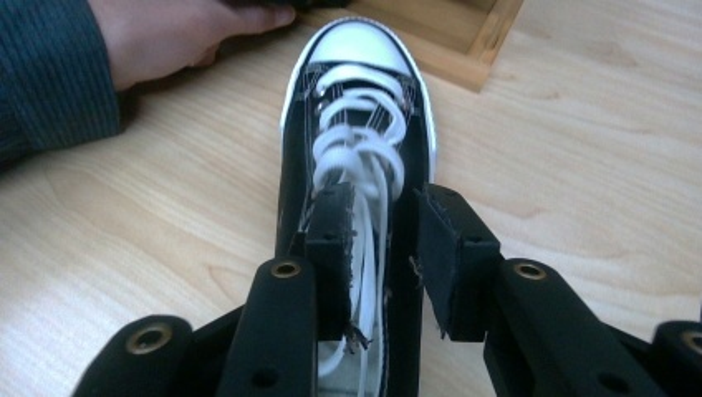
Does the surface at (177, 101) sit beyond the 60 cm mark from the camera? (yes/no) no
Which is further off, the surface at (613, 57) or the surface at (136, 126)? the surface at (613, 57)
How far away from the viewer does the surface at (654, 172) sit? 23.5 cm
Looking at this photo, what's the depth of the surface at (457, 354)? 18.2 cm
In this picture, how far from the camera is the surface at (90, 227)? 20.7 cm
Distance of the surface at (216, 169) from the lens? 22.6 cm
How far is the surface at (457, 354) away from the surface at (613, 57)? 26.2 cm
